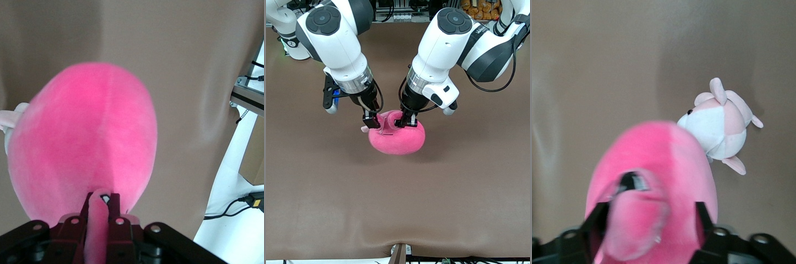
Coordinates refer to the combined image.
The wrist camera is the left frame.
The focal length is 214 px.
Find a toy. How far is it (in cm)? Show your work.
Location: (82, 138)
Endpoints: (21, 205), (156, 120)
Span in the image = sqrt((156 - 21)**2 + (205 - 120)**2) = 160 px
Real span ~ 14.6 cm
Depth = focal length * real span / span in the image = 214 * 14.6 / 160 = 19.5 cm
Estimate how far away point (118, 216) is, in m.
0.13
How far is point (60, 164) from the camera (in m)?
0.18
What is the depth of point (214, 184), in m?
0.70
